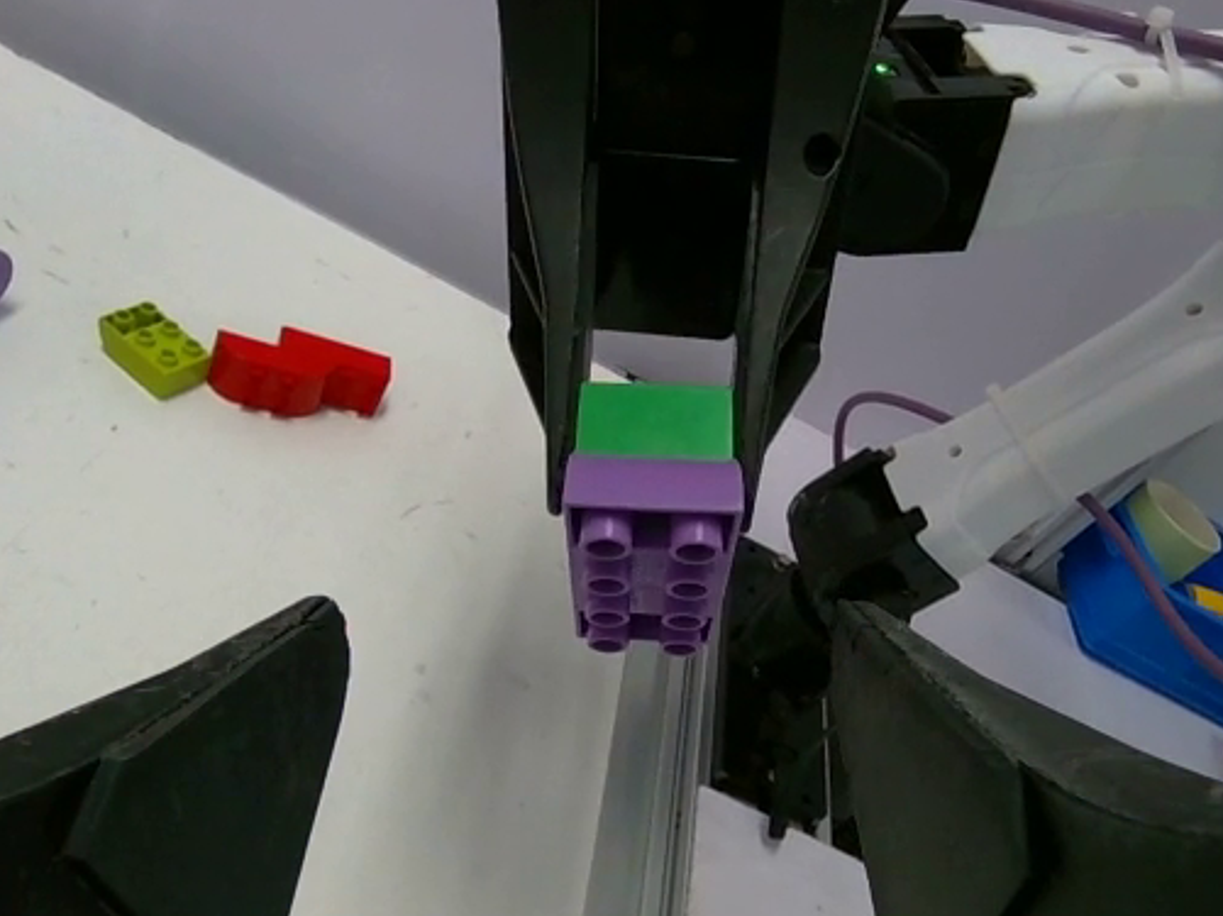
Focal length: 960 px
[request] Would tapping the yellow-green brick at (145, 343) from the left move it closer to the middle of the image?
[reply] yes
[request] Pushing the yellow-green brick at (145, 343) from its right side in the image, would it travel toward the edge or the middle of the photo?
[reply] the edge
